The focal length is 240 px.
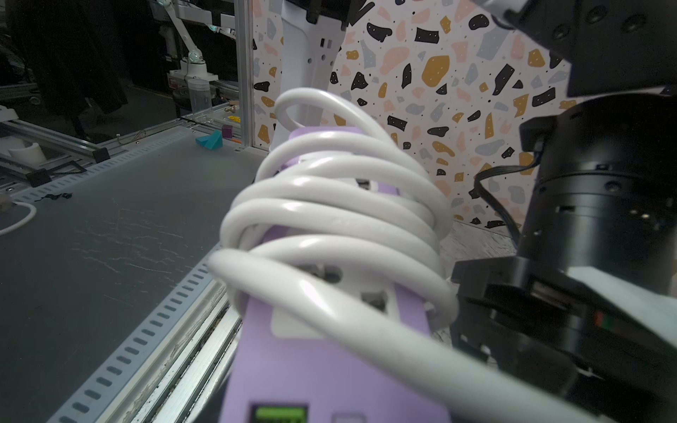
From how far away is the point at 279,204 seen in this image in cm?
6.6

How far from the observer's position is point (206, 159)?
0.638 m

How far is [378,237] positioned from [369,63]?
25.01 inches

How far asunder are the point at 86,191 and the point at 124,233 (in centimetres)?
16.1

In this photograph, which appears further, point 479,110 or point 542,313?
point 479,110

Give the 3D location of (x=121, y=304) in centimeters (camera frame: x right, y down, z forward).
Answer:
(-28.6, 11.9, 31.7)

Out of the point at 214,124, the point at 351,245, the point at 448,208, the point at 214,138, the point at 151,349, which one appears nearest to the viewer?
the point at 351,245

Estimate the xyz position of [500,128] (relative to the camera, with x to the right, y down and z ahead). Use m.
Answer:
(0.414, -0.189, 0.584)

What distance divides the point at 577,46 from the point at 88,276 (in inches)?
21.36

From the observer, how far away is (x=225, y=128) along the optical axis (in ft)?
2.498

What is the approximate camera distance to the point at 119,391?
251mm

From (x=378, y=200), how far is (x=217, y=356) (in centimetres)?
32.5

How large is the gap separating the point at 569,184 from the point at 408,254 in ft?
0.409

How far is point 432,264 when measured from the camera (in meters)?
0.069

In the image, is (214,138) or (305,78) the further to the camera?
(214,138)

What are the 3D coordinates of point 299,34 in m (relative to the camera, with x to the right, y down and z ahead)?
(-0.037, -0.181, 0.261)

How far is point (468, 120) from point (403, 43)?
0.774 ft

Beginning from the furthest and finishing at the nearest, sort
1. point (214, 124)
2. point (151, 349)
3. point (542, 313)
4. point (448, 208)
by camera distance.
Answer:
1. point (214, 124)
2. point (151, 349)
3. point (542, 313)
4. point (448, 208)

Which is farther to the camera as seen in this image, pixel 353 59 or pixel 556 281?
pixel 353 59

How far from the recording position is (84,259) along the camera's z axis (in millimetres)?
357

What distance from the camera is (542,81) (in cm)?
52.3

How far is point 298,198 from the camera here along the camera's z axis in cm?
6.9

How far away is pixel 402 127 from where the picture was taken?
2.101 feet
